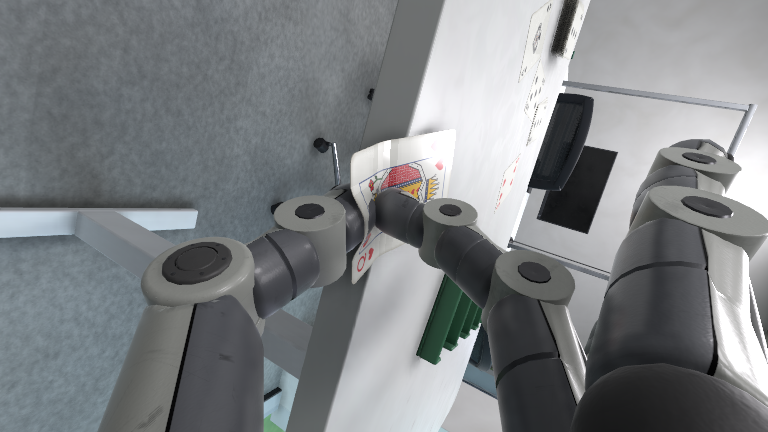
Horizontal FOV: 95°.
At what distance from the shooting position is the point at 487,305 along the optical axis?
4.47 inches

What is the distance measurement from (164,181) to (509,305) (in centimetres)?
113.5

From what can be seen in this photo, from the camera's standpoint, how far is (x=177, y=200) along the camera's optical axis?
106.4 cm

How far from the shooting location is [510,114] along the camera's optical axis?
0.352m

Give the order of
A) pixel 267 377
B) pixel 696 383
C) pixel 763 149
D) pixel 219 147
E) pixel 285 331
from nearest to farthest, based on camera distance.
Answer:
pixel 696 383 < pixel 285 331 < pixel 219 147 < pixel 267 377 < pixel 763 149

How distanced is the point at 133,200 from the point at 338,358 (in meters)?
1.014

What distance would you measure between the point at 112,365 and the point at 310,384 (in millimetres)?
1194

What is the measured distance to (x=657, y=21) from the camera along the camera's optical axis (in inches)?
124.38

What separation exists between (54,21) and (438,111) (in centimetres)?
93.6

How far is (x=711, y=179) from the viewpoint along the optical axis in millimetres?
104

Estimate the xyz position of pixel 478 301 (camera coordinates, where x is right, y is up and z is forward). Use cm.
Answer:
(3.1, -2.8, 11.6)

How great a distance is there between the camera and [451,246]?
0.125 meters

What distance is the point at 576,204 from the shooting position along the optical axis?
2.300 m

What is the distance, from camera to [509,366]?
8.6 cm

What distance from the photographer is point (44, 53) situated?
72.0cm

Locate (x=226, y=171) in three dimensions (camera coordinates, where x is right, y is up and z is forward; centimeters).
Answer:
(-52.4, 14.8, 118.2)

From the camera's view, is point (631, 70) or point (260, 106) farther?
point (631, 70)

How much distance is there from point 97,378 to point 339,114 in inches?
49.65

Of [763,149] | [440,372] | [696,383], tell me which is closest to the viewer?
[696,383]

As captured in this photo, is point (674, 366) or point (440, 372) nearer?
point (674, 366)

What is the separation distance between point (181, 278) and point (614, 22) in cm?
429.4

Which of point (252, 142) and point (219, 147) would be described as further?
point (252, 142)

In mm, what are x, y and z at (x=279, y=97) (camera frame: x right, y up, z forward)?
(-376, 427, 1279)
